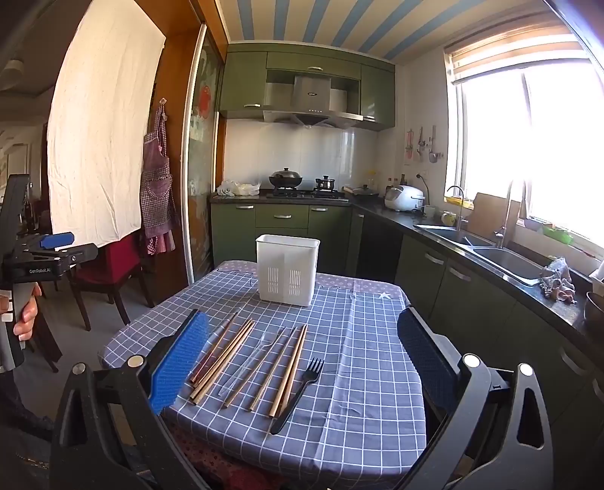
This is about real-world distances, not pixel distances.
Please estimate how far point x=230, y=146 lies from point x=281, y=188.

2.5 feet

Which lies at a shorter distance from the camera: point x=401, y=146 or point x=242, y=352?

point x=242, y=352

am i right that point x=150, y=199 is further from camera than point x=230, y=146
Answer yes or no.

no

Camera-to-point x=130, y=218 range?

3.6 feet

In this picture, how far from the camera is point x=156, y=403?

0.2 feet

Point x=281, y=188 — depth?

7.1 feet

how far apart point x=130, y=218 and point x=401, y=146

7.7 feet

